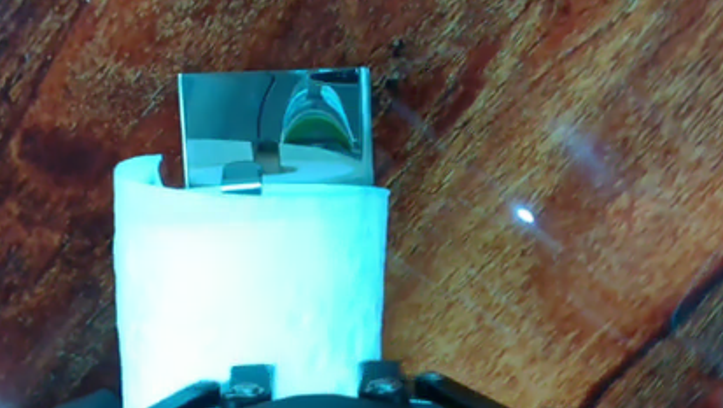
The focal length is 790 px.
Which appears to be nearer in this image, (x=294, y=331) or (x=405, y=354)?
(x=294, y=331)

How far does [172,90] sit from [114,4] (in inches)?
2.07

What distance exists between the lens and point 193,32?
403 mm

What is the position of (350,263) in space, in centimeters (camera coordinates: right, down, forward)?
(-0.4, 2.4, 32.2)

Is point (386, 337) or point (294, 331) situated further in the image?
point (386, 337)

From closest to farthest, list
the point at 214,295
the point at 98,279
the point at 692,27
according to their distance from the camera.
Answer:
the point at 214,295 → the point at 692,27 → the point at 98,279

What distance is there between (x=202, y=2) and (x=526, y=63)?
16.8cm

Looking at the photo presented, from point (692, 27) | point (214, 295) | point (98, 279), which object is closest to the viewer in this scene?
point (214, 295)

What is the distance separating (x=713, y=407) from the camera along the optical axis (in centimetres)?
43.1

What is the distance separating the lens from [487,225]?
416mm

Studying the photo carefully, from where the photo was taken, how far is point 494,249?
0.418m

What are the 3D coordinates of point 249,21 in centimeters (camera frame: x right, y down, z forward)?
(-5.8, -9.4, 40.1)

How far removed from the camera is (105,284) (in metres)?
0.425

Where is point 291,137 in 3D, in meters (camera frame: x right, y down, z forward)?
(-0.036, -0.034, 0.405)

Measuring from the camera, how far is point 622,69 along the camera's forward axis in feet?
1.316

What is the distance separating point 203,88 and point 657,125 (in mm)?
231

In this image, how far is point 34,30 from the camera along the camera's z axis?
0.403m

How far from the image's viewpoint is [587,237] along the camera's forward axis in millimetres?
416

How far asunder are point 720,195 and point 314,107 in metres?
0.211

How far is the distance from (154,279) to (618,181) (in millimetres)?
239

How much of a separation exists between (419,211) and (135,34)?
17.4 centimetres

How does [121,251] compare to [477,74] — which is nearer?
[121,251]

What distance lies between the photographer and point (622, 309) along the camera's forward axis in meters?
0.424
